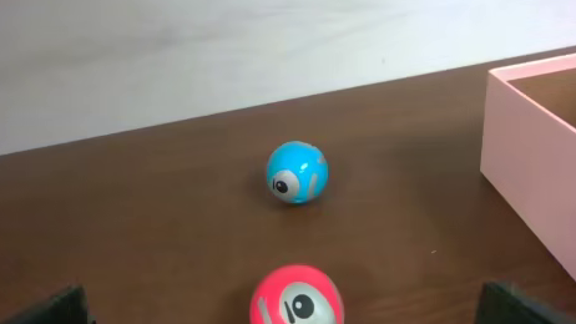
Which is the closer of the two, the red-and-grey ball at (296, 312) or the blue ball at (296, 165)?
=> red-and-grey ball
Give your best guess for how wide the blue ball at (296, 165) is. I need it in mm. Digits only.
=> 58
